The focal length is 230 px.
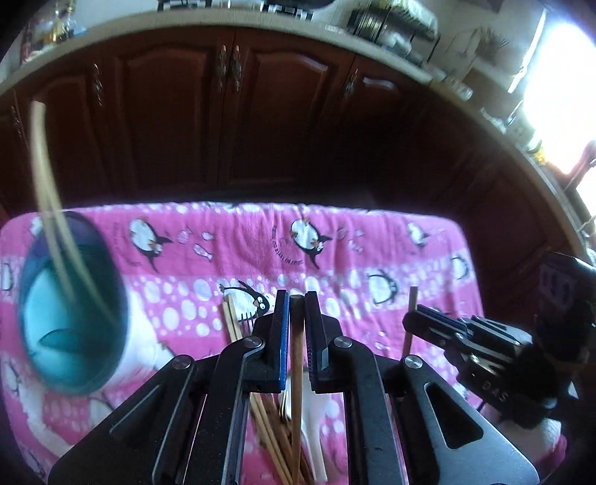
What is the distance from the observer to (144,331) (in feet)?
0.638

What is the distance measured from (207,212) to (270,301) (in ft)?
0.413

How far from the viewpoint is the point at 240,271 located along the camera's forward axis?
0.259 metres

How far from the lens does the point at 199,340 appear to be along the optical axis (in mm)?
216

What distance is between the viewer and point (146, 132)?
0.585 metres

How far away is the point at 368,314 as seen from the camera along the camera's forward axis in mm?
287

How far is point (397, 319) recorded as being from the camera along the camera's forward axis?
0.293 metres

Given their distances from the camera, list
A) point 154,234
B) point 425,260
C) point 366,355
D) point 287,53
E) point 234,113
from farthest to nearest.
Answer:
point 234,113 → point 287,53 → point 425,260 → point 154,234 → point 366,355

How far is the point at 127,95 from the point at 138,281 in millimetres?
632

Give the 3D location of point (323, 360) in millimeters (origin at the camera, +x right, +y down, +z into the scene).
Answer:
(10, 41, 73)

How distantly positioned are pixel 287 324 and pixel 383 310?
0.245 meters

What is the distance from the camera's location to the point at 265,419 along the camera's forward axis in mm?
183

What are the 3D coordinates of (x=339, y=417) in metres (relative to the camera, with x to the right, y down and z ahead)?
(0.050, 0.194, 0.200)

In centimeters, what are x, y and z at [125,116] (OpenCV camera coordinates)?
(-54.0, -40.7, 49.6)

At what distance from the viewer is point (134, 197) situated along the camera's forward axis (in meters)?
0.782

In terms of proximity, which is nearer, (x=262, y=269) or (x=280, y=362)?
(x=280, y=362)

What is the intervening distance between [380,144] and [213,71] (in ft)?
2.593

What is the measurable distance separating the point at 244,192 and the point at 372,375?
1.012m

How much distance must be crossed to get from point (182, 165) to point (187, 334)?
738 mm

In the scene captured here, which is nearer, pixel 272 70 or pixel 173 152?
pixel 272 70

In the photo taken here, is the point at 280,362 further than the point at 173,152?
No

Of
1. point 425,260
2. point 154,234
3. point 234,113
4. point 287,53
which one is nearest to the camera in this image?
point 154,234

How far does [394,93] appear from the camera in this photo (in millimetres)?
728
